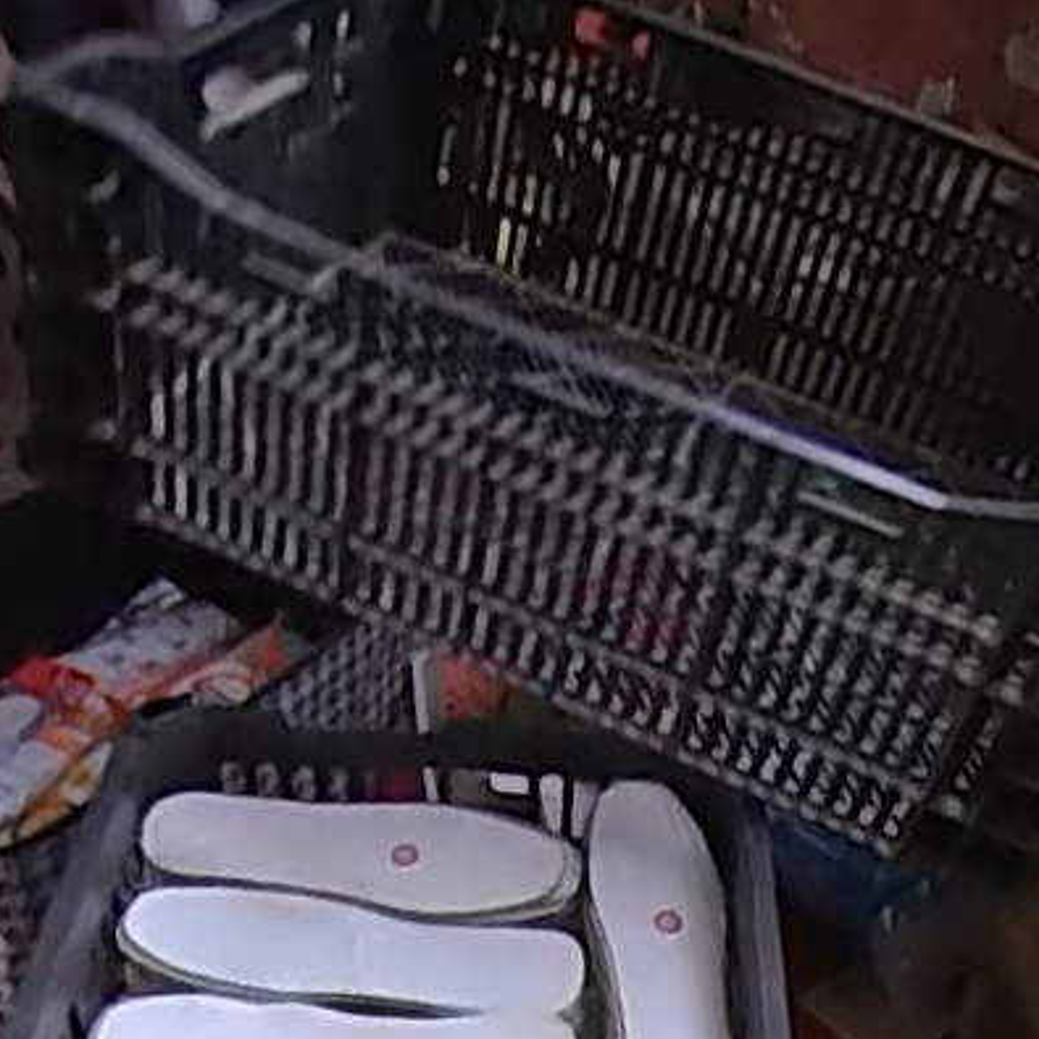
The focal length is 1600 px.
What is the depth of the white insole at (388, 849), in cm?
85.1
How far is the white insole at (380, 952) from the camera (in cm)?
81.2
